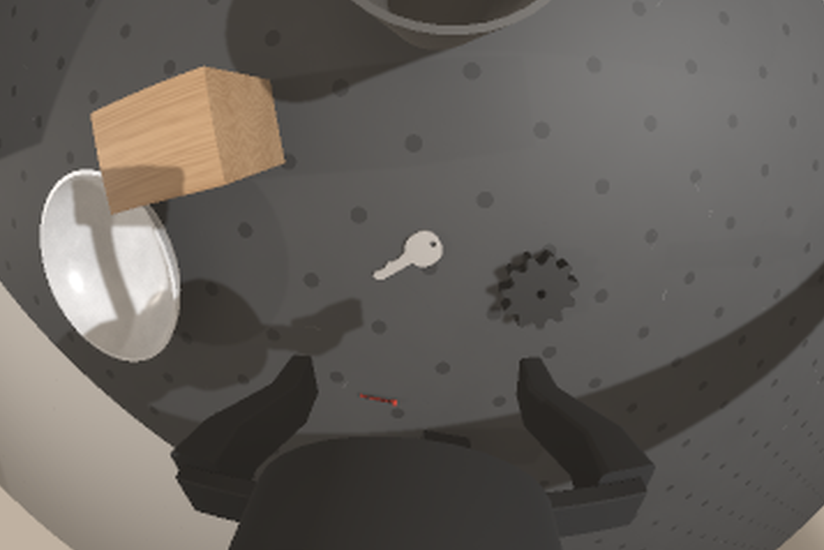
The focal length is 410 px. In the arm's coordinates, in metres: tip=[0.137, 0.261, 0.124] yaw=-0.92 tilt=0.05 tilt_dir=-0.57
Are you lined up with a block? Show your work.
Block: pixel (185, 137)
Where the gripper would land: (417, 269)
Gap right in the image ≈ -0.097 m
Gap up in the image ≈ 0.090 m
Image right, in the arm's axes = (cos(yaw), sin(yaw)) = (cos(-0.92), sin(-0.92)) = (0.606, -0.796)
Image up, in the arm's axes = (-sin(yaw), cos(yaw)) = (0.796, 0.606)
Move = gap right * image right + gap up * image up = -0.097 * (0.606, -0.796) + 0.090 * (0.796, 0.606) = (0.013, 0.132) m
Goal = tip + move = (0.137, 0.261) + (0.013, 0.132) = (0.150, 0.393) m
Distance to move = sqrt(0.013^2 + 0.132^2) = 0.133 m
Lined up (within 0.02 m)? 0.133 >= 0.02, so no
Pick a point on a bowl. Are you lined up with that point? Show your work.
Bowl: pixel (109, 269)
Where the gripper would land: (417, 269)
Gap right in the image ≈ -0.241 m
Gap up in the image ≈ -0.001 m
Image right, in the arm's axes = (cos(yaw), sin(yaw)) = (cos(-0.92), sin(-0.92)) = (0.606, -0.796)
Image up, in the arm's axes = (-sin(yaw), cos(yaw)) = (0.796, 0.606)
Move = gap right * image right + gap up * image up = -0.241 * (0.606, -0.796) + (-0.001) * (0.796, 0.606) = (-0.147, 0.191) m
Goal = tip + move = (0.137, 0.261) + (-0.147, 0.191) = (-0.010, 0.452) m
Distance to move = sqrt((-0.147)^2 + 0.191^2) = 0.241 m
Lined up (within 0.02 m)? 0.241 >= 0.02, so no
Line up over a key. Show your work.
Key: pixel (414, 253)
Where the gripper would land: (417, 269)
Gap right in the image ≈ -0.002 m
Gap up in the image ≈ 0.011 m
Image right, in the arm's axes = (cos(yaw), sin(yaw)) = (cos(-0.92), sin(-0.92)) = (0.606, -0.796)
Image up, in the arm's axes = (-sin(yaw), cos(yaw)) = (0.796, 0.606)
Move = gap right * image right + gap up * image up = -0.002 * (0.606, -0.796) + 0.011 * (0.796, 0.606) = (0.008, 0.008) m
Goal = tip + move = (0.137, 0.261) + (0.008, 0.008) = (0.145, 0.269) m
Distance to move = sqrt(0.008^2 + 0.008^2) = 0.011 m
Lined up before moving (within 0.02 m)? 0.011 < 0.02, so yes
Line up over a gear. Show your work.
Gear: pixel (541, 299)
Where the gripper would land: (417, 269)
Gap right in the image ≈ 0.077 m
Gap up in the image ≈ -0.019 m
Image right, in the arm's axes = (cos(yaw), sin(yaw)) = (cos(-0.92), sin(-0.92)) = (0.606, -0.796)
Image up, in the arm's axes = (-sin(yaw), cos(yaw)) = (0.796, 0.606)
Move = gap right * image right + gap up * image up = 0.077 * (0.606, -0.796) + (-0.019) * (0.796, 0.606) = (0.032, -0.073) m
Goal = tip + move = (0.137, 0.261) + (0.032, -0.073) = (0.169, 0.188) m
Distance to move = sqrt(0.032^2 + (-0.073)^2) = 0.080 m
Lined up before moving (within 0.02 m)? 0.080 >= 0.02, so no
